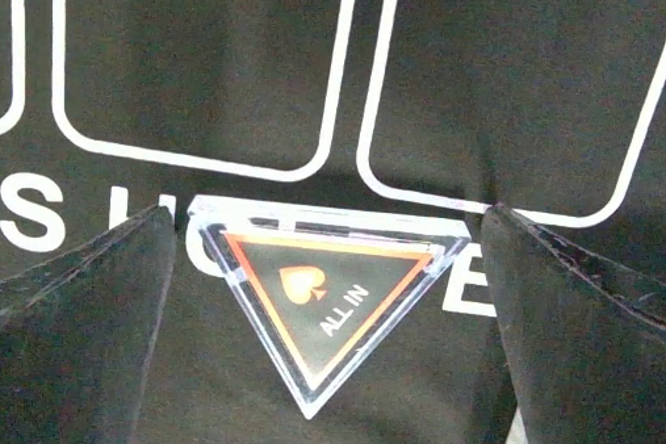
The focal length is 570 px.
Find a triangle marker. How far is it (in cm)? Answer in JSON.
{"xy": [329, 268], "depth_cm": 14.7}
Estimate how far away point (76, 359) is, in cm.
9.4
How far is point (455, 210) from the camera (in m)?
0.150
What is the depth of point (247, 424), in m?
0.175
